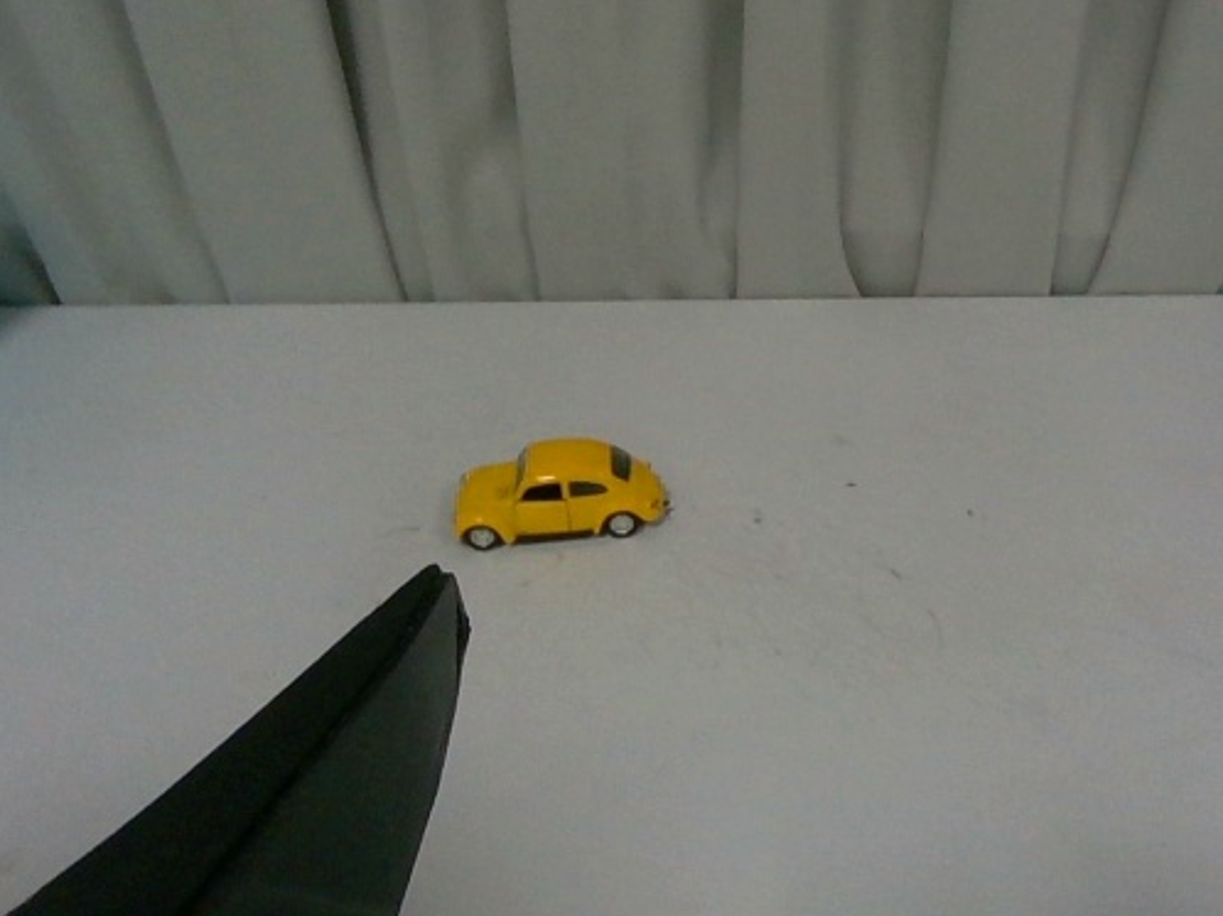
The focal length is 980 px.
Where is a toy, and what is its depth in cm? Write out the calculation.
Location: (568, 487)
Endpoints: (457, 499), (660, 481)
Span in the image = sqrt((660 - 457)^2 + (499 - 481)^2) = 204 px
Physical span: about 9.5 cm
Depth = focal length * physical span / span in the image = 980 * 9.5 / 204 = 45.6 cm
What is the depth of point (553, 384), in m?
0.63
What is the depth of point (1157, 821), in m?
0.35
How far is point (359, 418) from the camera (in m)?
0.59
